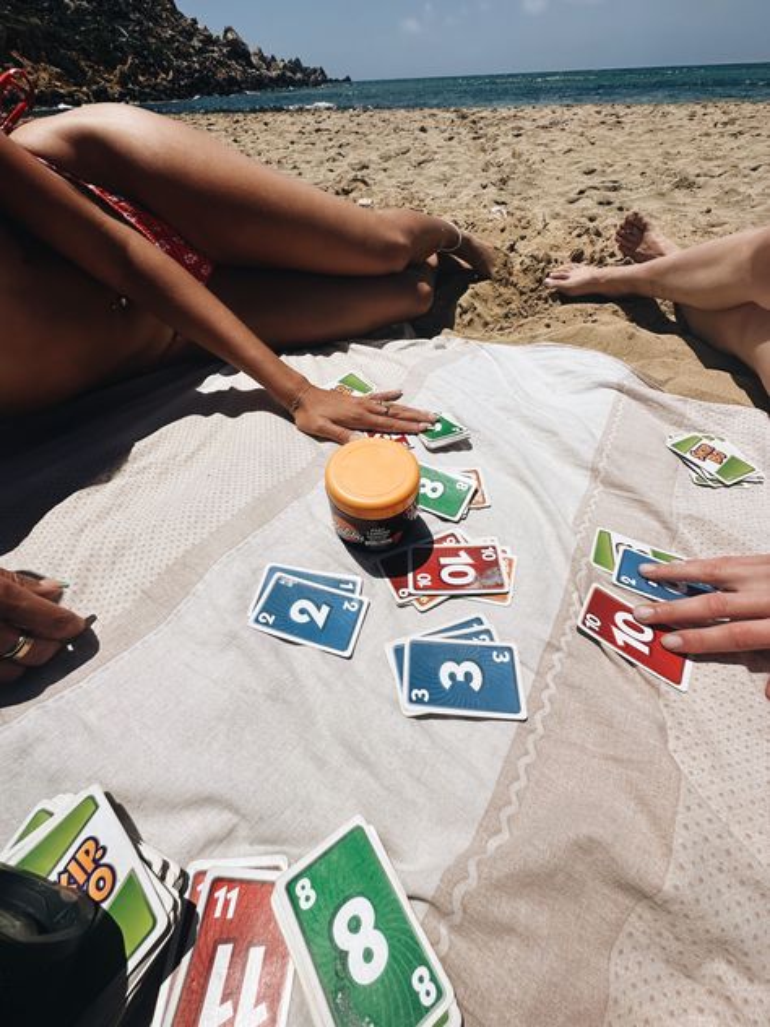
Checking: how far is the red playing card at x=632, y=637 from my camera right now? 459 mm
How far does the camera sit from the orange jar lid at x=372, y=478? 479 mm
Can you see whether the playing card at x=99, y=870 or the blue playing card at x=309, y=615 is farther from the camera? The blue playing card
